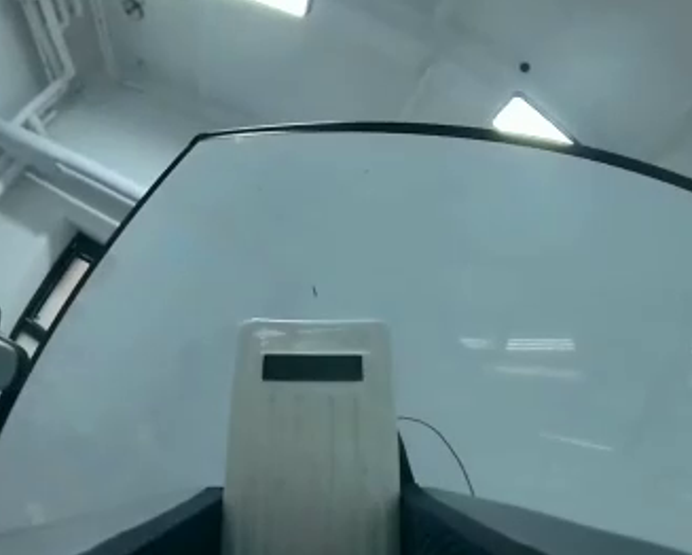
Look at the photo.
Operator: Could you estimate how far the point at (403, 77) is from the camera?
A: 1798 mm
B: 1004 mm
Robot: A
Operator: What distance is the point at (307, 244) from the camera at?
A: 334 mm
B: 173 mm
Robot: A
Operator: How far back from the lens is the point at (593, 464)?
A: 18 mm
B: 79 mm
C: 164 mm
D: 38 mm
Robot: C
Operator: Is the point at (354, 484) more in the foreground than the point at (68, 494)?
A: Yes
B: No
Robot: A
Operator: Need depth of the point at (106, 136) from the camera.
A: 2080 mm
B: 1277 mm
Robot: A
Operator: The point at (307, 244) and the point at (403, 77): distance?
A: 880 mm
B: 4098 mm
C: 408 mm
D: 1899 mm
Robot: D
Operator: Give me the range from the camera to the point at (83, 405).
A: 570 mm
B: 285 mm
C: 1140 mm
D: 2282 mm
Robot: B
